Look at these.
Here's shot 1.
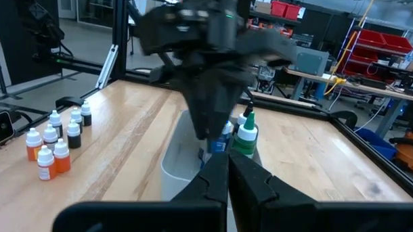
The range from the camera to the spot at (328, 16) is 366.9 cm.
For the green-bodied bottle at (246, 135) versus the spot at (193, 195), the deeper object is the green-bodied bottle at (246, 135).
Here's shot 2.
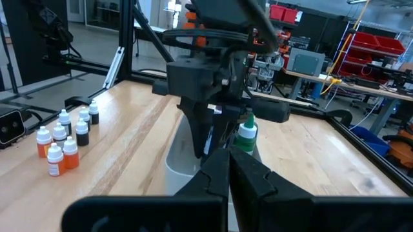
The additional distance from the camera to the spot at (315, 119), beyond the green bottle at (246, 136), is 40.3 cm.
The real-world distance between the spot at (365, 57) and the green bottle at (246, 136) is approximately 429.8 cm.
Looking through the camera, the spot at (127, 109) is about 52.1 cm away.
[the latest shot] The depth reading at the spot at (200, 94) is 19.8 cm.
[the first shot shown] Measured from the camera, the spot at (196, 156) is 40.6 cm away.
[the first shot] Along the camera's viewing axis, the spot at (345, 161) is 50.2 cm out.
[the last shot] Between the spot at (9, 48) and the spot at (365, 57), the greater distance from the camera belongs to the spot at (365, 57).
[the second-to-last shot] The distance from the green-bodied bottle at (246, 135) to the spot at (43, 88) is 288.0 cm.
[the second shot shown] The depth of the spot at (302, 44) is 347.6 cm.
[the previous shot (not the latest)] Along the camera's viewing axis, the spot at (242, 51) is 18.7 cm out.
